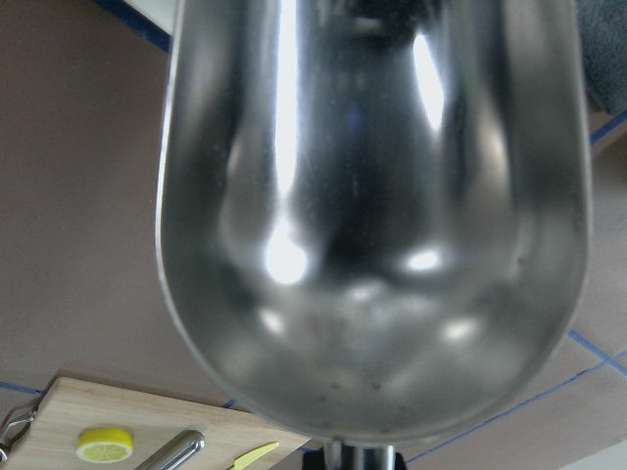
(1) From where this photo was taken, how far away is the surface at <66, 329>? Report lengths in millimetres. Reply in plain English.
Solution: 408 millimeters, roughly.
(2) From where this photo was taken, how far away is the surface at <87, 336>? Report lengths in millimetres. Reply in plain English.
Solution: 420 millimeters, roughly.
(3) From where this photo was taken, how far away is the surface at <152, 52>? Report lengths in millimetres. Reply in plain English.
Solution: 258 millimeters, roughly.
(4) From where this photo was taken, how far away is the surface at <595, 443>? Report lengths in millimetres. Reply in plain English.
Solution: 883 millimeters, roughly.
